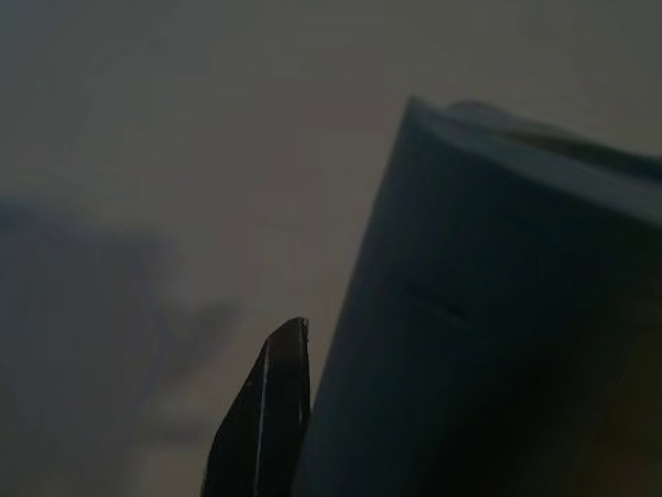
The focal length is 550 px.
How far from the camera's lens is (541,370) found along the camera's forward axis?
0.091m

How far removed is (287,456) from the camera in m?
0.075

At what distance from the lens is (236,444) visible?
0.078 meters

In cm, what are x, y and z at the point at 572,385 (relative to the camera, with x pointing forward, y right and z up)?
(10.0, 4.2, -2.4)

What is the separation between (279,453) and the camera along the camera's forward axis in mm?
75

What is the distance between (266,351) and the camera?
0.317 ft

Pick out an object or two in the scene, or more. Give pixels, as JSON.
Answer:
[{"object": "pale handle", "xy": [504, 354]}]

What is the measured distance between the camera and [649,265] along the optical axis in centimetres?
12.1

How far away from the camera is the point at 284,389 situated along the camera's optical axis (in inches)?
3.26

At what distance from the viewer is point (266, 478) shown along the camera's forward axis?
7.3 centimetres
